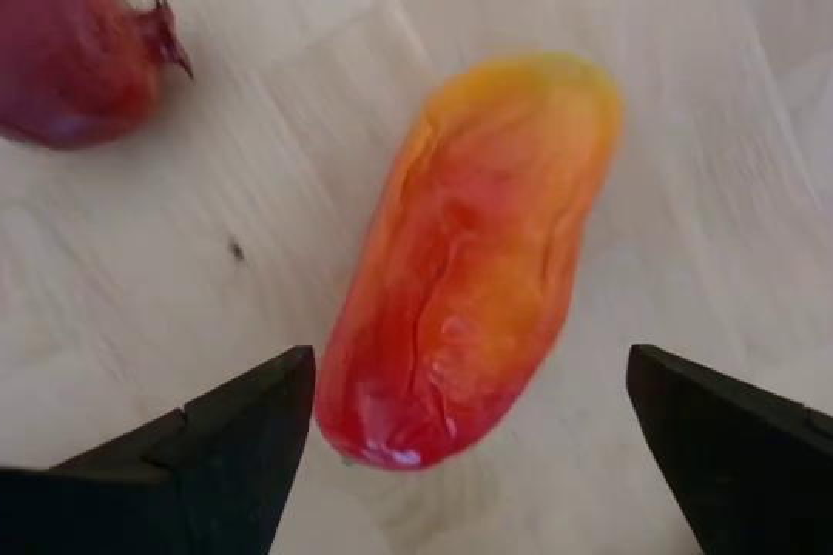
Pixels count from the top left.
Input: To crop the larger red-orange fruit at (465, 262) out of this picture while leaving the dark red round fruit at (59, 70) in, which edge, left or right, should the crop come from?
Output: right
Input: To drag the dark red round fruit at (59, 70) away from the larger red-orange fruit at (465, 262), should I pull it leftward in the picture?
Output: yes
